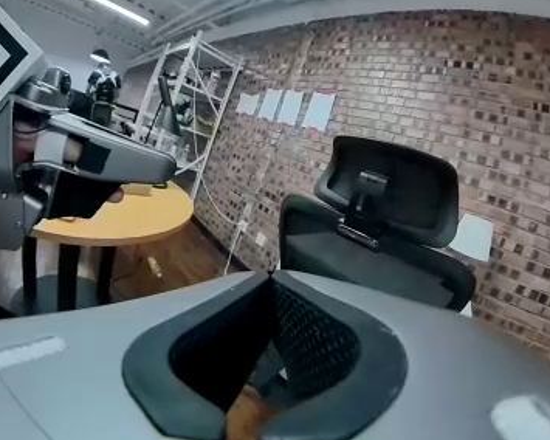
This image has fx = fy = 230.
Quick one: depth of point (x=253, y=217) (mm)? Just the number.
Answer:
2016
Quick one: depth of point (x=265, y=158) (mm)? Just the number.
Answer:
1934
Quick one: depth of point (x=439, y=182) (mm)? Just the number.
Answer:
407
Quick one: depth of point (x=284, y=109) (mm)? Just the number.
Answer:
1813
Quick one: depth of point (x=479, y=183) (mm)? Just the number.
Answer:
978
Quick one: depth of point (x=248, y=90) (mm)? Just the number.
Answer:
2124
